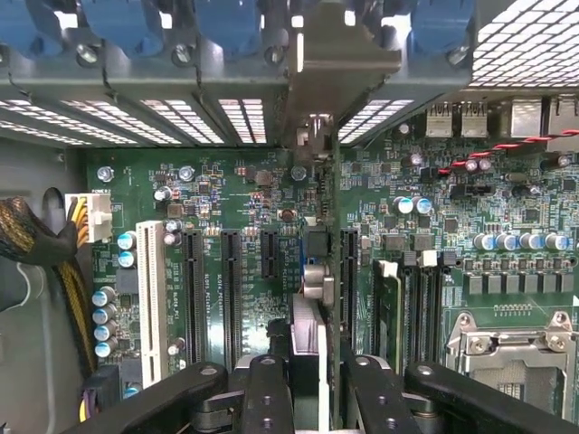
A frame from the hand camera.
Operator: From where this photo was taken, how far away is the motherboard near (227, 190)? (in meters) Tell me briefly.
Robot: Roughly 0.188 m.
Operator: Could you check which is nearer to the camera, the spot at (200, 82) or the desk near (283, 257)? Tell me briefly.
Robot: I'd need a view that shows the desk, and this one doesn't.
